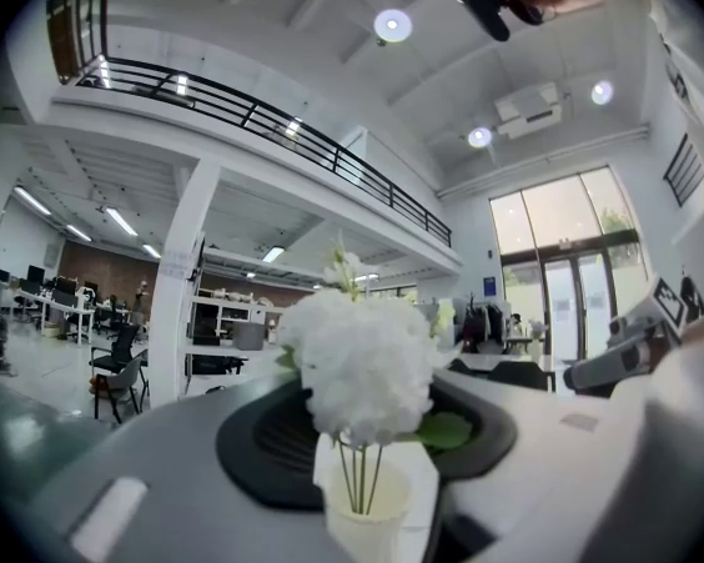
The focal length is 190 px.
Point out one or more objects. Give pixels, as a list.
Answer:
- vase [366,526]

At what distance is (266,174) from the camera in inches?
66.55

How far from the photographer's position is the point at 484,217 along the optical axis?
4.23 metres

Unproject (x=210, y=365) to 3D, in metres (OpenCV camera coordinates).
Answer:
(-1.611, 0.948, 1.773)

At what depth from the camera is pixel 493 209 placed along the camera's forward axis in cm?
417.7

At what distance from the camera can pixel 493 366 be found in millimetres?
1228

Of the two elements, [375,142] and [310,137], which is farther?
[375,142]

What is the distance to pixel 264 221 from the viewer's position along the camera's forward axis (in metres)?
2.92

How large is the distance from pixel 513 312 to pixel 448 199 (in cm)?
370.0

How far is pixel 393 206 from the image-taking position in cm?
343.5

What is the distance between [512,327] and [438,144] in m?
5.14

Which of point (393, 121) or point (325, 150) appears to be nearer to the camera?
point (325, 150)

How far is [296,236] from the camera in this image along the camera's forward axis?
10.517ft

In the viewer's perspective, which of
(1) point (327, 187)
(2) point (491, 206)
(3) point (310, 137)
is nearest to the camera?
(1) point (327, 187)

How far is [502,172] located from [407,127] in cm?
274.6

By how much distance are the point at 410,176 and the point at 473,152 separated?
8.022 feet

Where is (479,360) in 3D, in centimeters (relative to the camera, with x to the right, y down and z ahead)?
(123.5, 77.8, 152.8)

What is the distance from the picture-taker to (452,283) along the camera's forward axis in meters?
4.67
